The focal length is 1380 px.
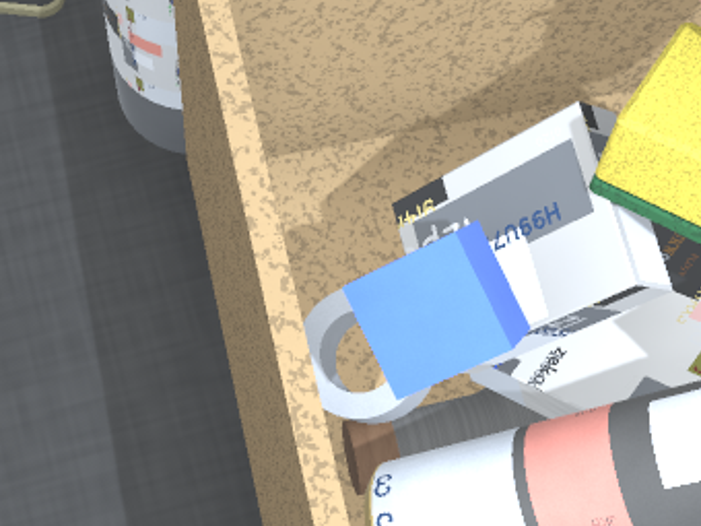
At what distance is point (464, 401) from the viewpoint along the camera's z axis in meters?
0.549

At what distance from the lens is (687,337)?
0.513m

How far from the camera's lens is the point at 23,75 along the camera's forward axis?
646mm

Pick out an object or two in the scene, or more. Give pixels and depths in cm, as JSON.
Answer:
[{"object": "box", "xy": [547, 225], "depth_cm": 49.0}, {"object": "can", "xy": [586, 494], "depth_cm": 44.6}, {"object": "block", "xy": [438, 310], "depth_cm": 45.4}]

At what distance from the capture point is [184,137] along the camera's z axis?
62.0 cm

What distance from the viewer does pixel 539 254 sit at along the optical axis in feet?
1.610

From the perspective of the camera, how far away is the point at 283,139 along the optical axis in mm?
620

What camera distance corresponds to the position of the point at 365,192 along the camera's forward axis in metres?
0.629

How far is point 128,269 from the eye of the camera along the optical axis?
0.610m
